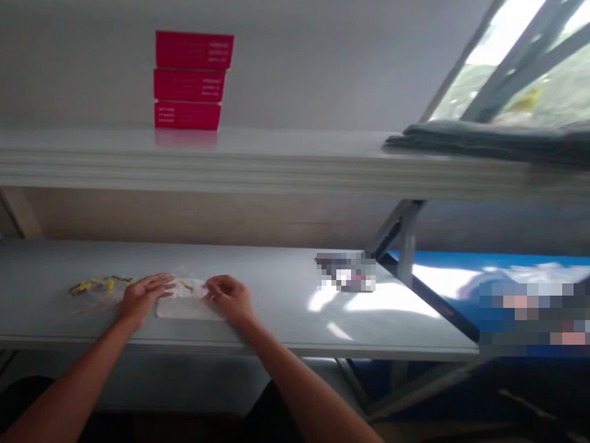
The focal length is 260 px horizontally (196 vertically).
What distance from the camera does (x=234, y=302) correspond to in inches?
18.23

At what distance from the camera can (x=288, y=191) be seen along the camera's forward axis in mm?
283

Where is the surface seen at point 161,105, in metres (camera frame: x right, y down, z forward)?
(-0.200, -0.246, 0.381)

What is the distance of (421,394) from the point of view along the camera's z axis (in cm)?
71.3

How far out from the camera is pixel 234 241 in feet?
3.620

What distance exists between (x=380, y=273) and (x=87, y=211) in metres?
0.964

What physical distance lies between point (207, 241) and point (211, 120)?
750 mm

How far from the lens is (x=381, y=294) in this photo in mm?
1180

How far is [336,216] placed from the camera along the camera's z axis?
1.202m

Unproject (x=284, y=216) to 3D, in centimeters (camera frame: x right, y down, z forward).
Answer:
(-4.7, -2.4, 112.8)

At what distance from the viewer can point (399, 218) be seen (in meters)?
0.881

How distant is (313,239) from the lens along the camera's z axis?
3.946 feet

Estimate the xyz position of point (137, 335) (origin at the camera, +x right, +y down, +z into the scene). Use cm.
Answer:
(-28.3, 29.2, 41.5)

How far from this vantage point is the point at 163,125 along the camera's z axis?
1.300 feet
